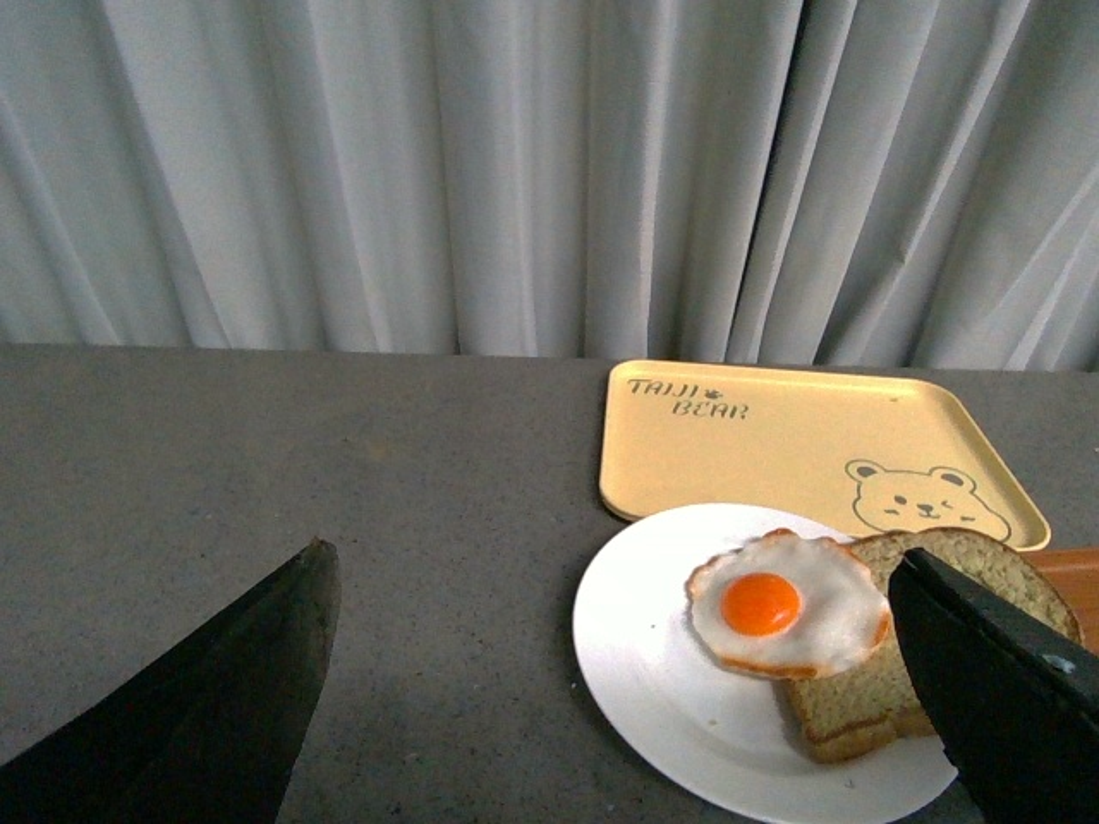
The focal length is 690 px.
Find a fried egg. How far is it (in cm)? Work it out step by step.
Pixel: (787, 605)
Edges: (705, 646), (869, 574)
Size in pixels = sqrt((869 - 705)**2 + (646 - 574)**2) = 179 px
Actual size ~ 9.3 cm
Distance from the camera = focal length * actual size / size in pixels = 690 * 9.3 / 179 = 35.8 cm
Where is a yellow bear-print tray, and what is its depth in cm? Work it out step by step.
Pixel: (856, 454)
Edges: (605, 436), (1007, 468)
Size in pixels = sqrt((1007 - 605)**2 + (468 - 436)**2) = 403 px
Actual size ~ 31.3 cm
Distance from the camera = focal length * actual size / size in pixels = 690 * 31.3 / 403 = 53.6 cm
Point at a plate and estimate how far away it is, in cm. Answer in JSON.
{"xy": [715, 728], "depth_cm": 33.7}
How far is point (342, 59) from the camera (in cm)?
54.7
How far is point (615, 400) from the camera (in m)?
0.616
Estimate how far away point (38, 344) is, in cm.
73.1
